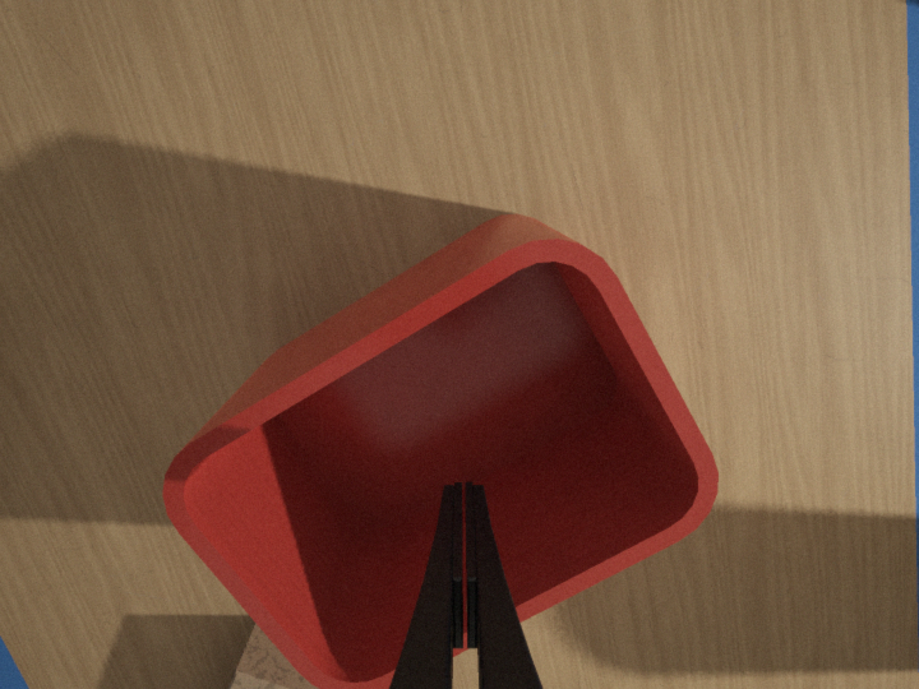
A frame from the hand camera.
(1) in my own camera frame should I move up or down so I'm pointing straight at the spot at <248, 656>
Solution: down
(2) Along the gripper's axis, how far is the bin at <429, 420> ahead of the jaws? Answer in mm. Digits only.
Solution: 81
(3) Relative to the gripper, is the bin on the left? Write 1 for yes and 0 for no.
Solution: 1
